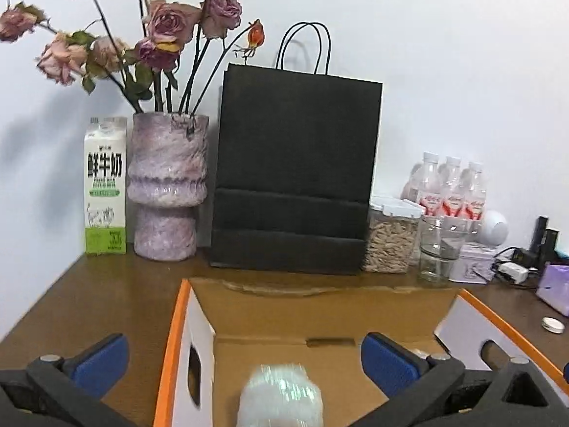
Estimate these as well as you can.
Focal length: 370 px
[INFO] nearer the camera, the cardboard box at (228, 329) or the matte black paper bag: The cardboard box
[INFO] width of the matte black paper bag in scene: 0.252 m
